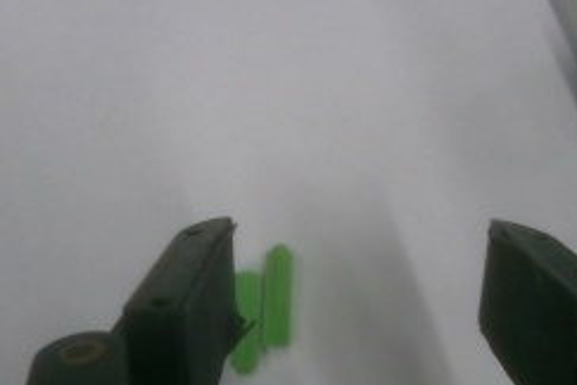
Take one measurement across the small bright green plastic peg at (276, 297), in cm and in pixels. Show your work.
Real span ≈ 2.6 cm
Edges: (275, 346), (279, 246)
Apparent span = √((279 - 275)² + (346 - 246)²) = 100 px
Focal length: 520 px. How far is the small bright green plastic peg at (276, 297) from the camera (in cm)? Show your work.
Distance = focal length · real span / apparent span = 520 · 2.6 / 100 = 13.5 cm
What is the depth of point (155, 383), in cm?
7.1
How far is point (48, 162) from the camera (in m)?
0.14
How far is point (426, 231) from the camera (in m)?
0.14
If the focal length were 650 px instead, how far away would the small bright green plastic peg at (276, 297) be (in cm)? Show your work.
Distance = focal length · real span / apparent span = 650 · 2.6 / 100 = 16.9 cm
